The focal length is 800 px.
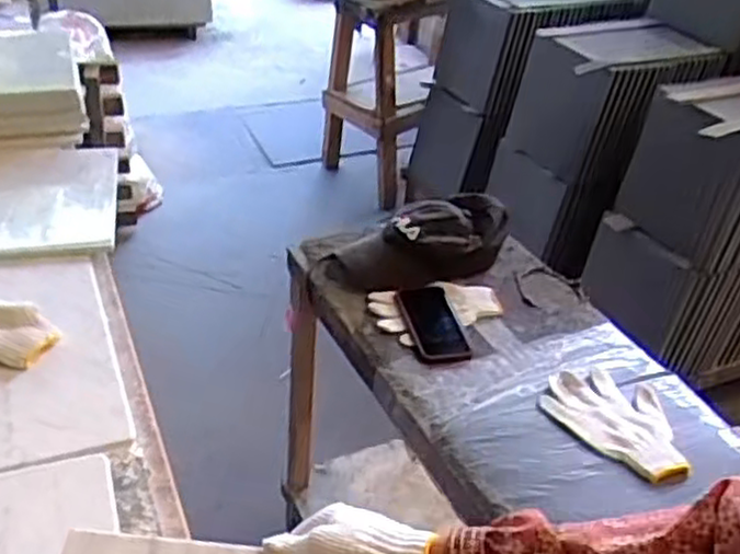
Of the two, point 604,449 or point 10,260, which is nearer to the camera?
point 604,449

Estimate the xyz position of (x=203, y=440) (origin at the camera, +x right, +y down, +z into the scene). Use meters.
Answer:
(-0.383, 0.377, 1.845)

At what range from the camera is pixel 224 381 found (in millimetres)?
2142

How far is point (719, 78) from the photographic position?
1928 mm

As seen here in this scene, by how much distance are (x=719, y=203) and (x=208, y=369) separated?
1.329m

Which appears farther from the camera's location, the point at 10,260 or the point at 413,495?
the point at 413,495

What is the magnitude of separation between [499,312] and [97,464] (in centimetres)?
60.5

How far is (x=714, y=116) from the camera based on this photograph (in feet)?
5.502

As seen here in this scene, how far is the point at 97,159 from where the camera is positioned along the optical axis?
138.1 cm

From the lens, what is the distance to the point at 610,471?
91.2 centimetres

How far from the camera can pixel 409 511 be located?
162.8 cm

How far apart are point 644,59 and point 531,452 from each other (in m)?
1.363

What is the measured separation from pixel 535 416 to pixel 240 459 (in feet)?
3.279

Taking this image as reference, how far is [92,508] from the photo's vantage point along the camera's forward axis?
2.447 feet

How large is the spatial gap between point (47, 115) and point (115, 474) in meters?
0.796

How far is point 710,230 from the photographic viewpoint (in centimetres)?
174.7

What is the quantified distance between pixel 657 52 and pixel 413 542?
1.793 metres

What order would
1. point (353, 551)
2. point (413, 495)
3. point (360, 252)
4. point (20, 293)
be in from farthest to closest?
point (413, 495) → point (360, 252) → point (20, 293) → point (353, 551)

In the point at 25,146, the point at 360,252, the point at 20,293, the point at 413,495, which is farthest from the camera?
the point at 413,495

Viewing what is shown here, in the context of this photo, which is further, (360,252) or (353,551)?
(360,252)

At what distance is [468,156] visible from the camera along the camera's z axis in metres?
2.665

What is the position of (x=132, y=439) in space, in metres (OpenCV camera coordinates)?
(-0.247, 0.169, 0.833)

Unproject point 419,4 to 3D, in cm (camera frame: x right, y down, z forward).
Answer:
(16.6, -92.0, 271.8)
